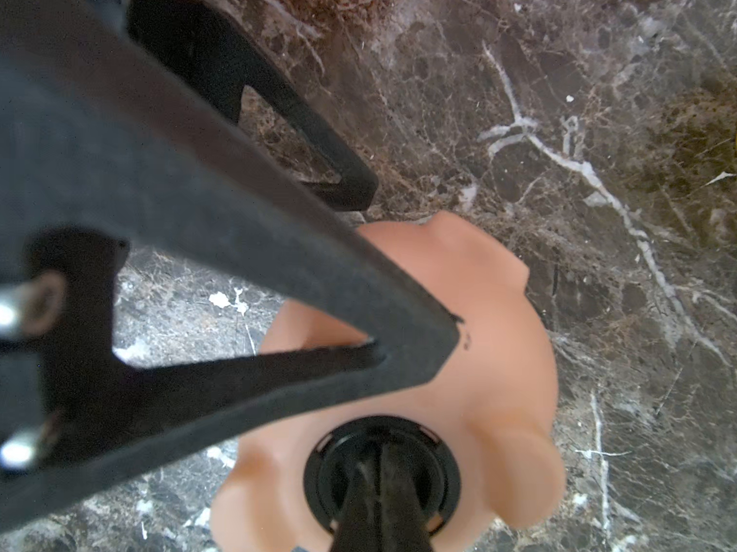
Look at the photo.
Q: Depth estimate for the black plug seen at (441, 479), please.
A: ~8.5 cm
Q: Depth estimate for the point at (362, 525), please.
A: ~6.5 cm
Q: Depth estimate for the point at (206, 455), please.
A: ~18.6 cm
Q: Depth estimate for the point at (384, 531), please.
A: ~6.4 cm
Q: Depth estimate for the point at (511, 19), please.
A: ~17.8 cm
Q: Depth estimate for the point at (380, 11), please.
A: ~17.6 cm
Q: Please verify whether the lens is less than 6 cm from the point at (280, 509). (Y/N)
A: N
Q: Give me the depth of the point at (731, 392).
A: ~19.1 cm
